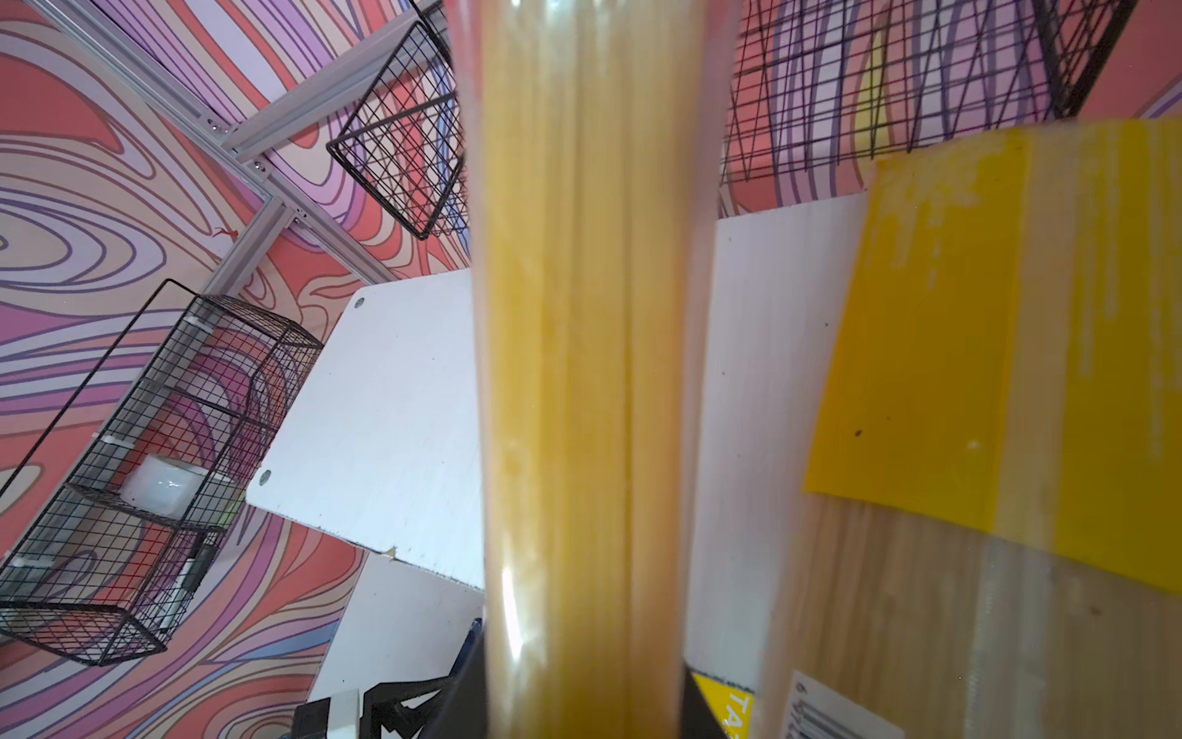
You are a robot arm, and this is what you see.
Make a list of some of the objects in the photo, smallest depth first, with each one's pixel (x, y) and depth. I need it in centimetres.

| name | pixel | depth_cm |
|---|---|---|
| white container | [164, 486] | 44.4 |
| black wire basket | [103, 575] | 49.6 |

